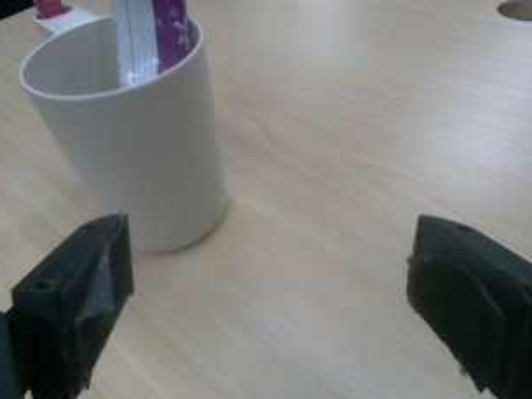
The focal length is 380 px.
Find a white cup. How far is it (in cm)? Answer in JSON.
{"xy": [133, 133], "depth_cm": 14.5}
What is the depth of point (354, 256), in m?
0.18
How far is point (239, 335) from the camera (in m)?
0.16
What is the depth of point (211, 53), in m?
0.34
